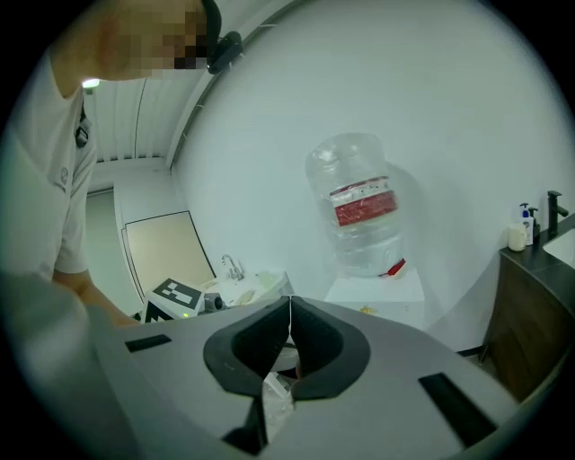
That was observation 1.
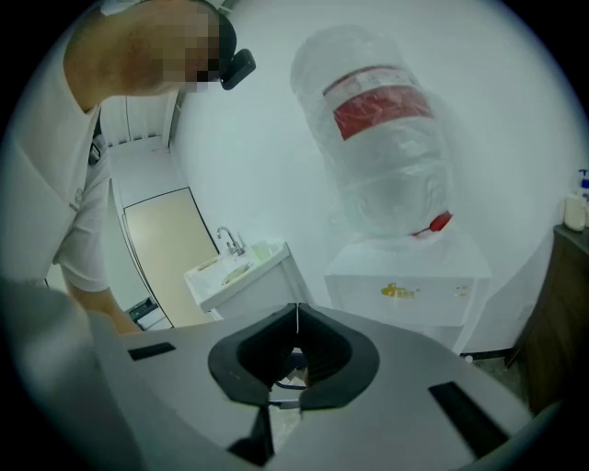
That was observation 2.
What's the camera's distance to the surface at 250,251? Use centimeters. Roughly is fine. It's roughly 101 centimeters from the lens.
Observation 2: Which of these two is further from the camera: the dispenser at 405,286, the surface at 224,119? The surface at 224,119, I'd say.
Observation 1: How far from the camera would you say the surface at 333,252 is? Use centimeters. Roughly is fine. It's 42 centimeters away.
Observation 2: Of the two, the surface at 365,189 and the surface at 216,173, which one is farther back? Probably the surface at 216,173.
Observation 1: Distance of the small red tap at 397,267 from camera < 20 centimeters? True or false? false
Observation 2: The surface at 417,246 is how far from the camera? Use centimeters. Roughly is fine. Maybe 20 centimeters.
